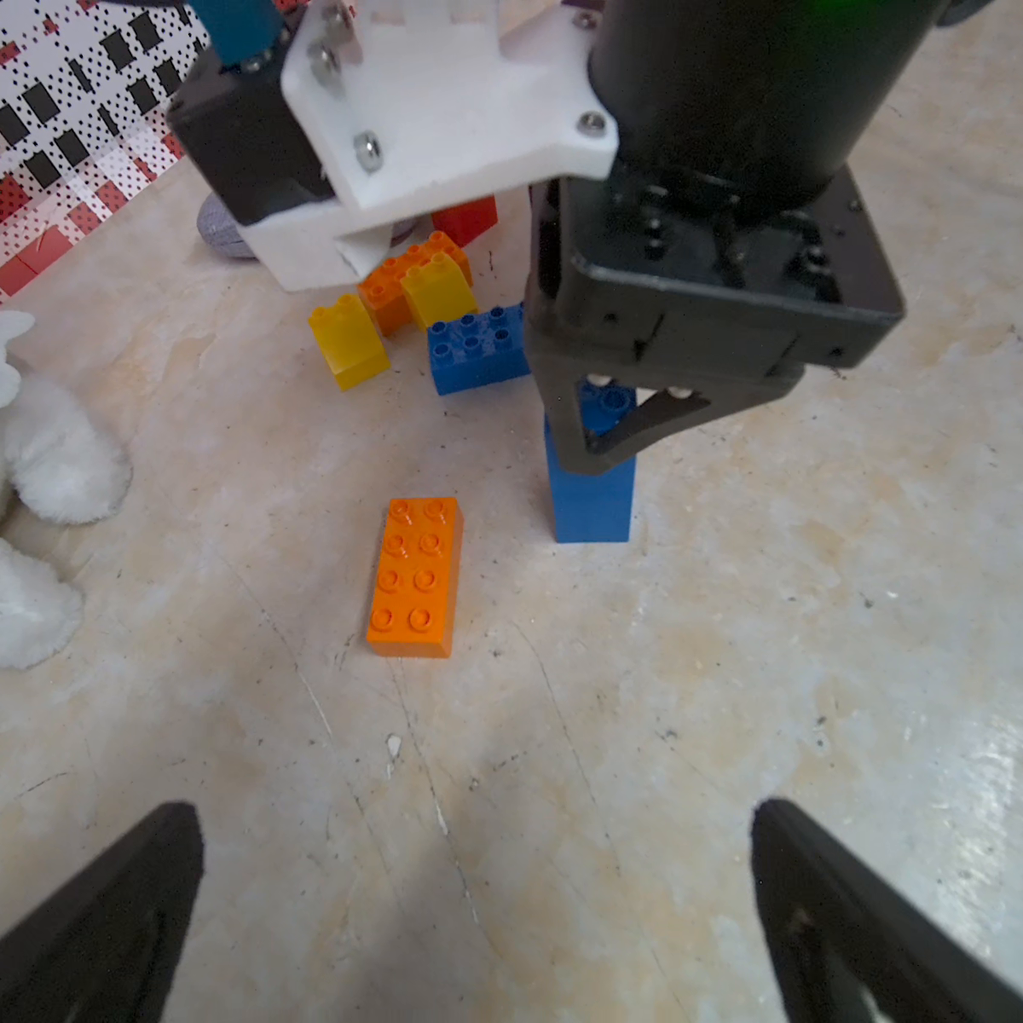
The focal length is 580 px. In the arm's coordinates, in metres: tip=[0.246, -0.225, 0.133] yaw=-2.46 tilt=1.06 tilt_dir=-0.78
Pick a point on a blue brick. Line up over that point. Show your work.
Blue brick: at (474, 346)
Spot straight below the gripper: (539, 871)
Offset right in the picture ≈ -0.016 m
Offset up in the picture ≈ 0.218 m
Picture right, in the arm's axes = (cos(yaw), sin(yaw)) = (cos(-2.46), sin(-2.46)) = (-0.777, -0.630)
Picture up, in the arm's axes = (-sin(yaw), cos(yaw)) = (0.630, -0.777)
Move = offset right × picture right + offset up × picture up = -0.016 × (-0.777, -0.630) + 0.218 × (0.630, -0.777) = (0.150, -0.159) m
New position = tip + move = (0.246, -0.225) + (0.150, -0.159) = (0.396, -0.384) m
Distance to move = √(0.150² + (-0.159)²) = 0.219 m
Lined up to begin with (within 0.02 m)? 0.219 ≥ 0.02, so no
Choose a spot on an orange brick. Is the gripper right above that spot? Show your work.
Orange brick: at (418, 577)
Spot straight below the gripper: (539, 871)
Offset right in the picture ≈ -0.041 m
Offset up in the picture ≈ 0.098 m
Picture right, in the arm's axes = (cos(yaw), sin(yaw)) = (cos(-2.46), sin(-2.46)) = (-0.777, -0.630)
Picture up, in the arm's axes = (-sin(yaw), cos(yaw)) = (0.630, -0.777)
Move = offset right × picture right + offset up × picture up = -0.041 × (-0.777, -0.630) + 0.098 × (0.630, -0.777) = (0.094, -0.050) m
New position = tip + move = (0.246, -0.225) + (0.094, -0.050) = (0.340, -0.275) m
Distance to move = √(0.094² + (-0.050)²) = 0.106 m
Lined up (within 0.02 m)? 0.106 ≥ 0.02, so no
